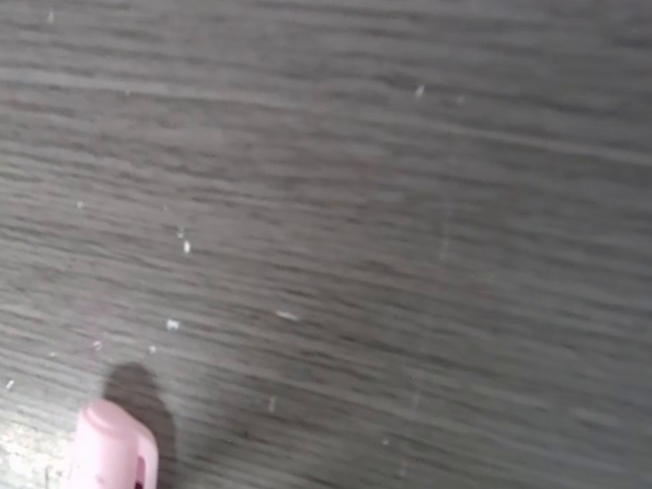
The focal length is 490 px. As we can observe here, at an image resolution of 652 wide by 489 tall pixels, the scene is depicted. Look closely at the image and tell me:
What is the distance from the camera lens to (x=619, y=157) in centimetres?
9.1

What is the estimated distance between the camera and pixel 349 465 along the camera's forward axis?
9.3 centimetres

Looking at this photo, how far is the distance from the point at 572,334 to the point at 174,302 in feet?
0.21

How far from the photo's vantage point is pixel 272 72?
0.09 m

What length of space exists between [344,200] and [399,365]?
0.03 metres

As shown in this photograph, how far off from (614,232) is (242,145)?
2.26 inches

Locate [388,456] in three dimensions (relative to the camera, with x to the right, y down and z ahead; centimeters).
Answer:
(1.1, 3.6, 9.3)

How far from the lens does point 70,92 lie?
8.4 centimetres

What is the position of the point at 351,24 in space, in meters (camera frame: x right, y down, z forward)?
(0.002, -0.032, 0.087)

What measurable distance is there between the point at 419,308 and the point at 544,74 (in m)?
0.04

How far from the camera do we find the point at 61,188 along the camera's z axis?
0.09m

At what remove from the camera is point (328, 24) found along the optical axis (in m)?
0.09

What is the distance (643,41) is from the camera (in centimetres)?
8.9

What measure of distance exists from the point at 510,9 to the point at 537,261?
0.116ft

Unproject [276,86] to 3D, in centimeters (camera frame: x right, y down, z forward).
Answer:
(-0.9, -2.4, 8.6)

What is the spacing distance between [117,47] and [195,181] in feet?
0.09

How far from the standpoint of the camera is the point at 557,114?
0.09 metres

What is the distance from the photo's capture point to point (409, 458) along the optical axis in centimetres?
9.3
